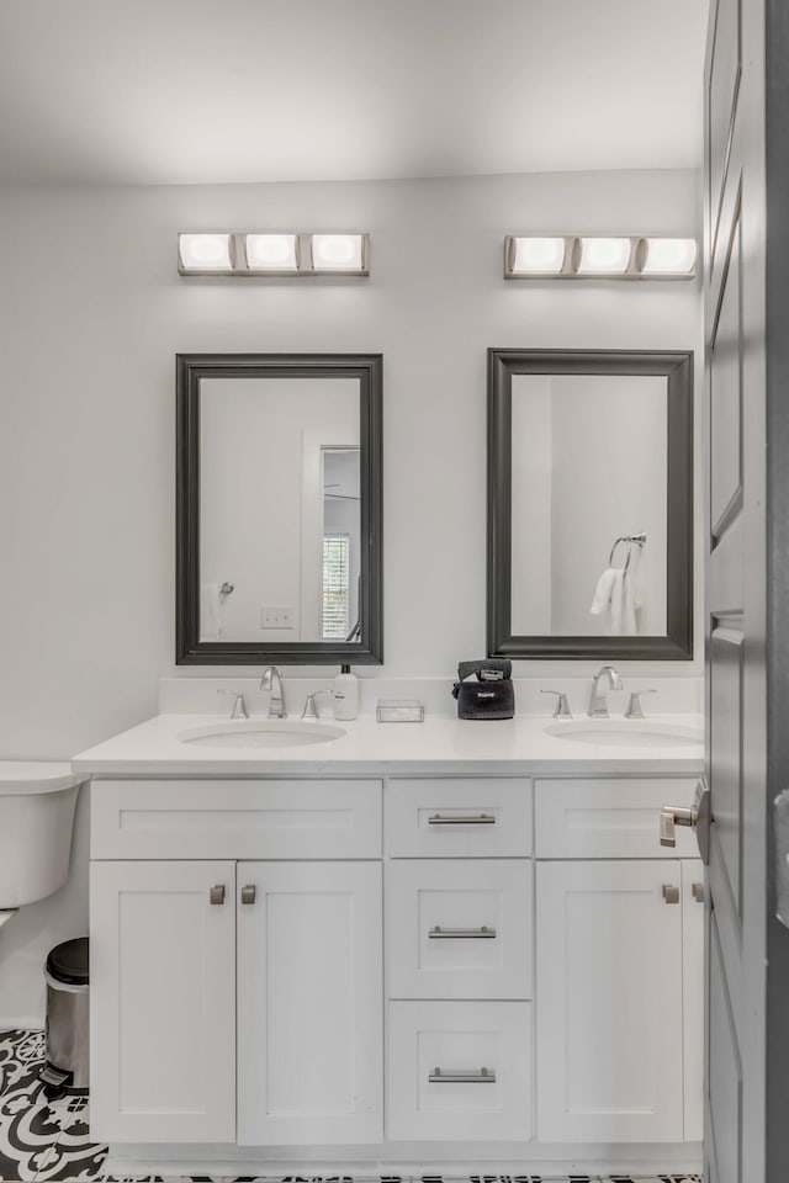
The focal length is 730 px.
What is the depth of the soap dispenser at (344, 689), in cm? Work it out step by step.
Edge pixels: (346, 663), (346, 721)
Actual size ~ 16.0 cm
Apparent size = 721 - 663 = 58 px
Distance from the camera = focal length * actual size / apparent size = 730 * 16.0 / 58 = 201.4 cm
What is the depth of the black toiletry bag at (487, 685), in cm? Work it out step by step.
Edge pixels: (451, 691), (514, 691)
Actual size ~ 16.8 cm
Apparent size = 514 - 451 = 63 px
Distance from the camera = focal length * actual size / apparent size = 730 * 16.8 / 63 = 194.7 cm
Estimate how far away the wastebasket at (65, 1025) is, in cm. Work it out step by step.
Edge pixels: (66, 941), (66, 1092)
Actual size ~ 38.1 cm
Apparent size = 1092 - 941 = 151 px
Distance from the camera = focal length * actual size / apparent size = 730 * 38.1 / 151 = 184.2 cm
